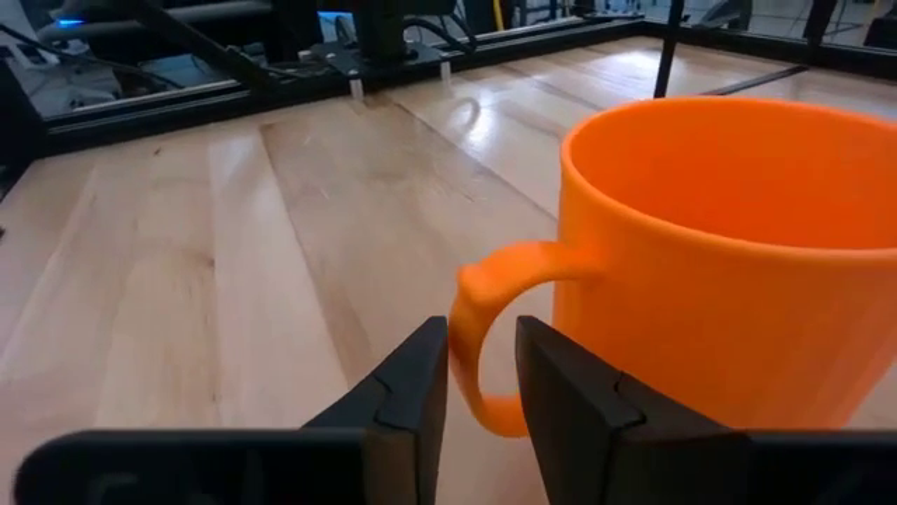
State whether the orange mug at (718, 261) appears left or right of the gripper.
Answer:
Right, no doubt.
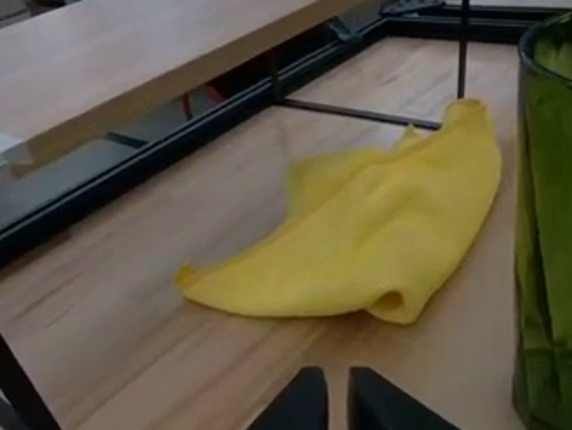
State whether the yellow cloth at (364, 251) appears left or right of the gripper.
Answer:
Right, no doubt.
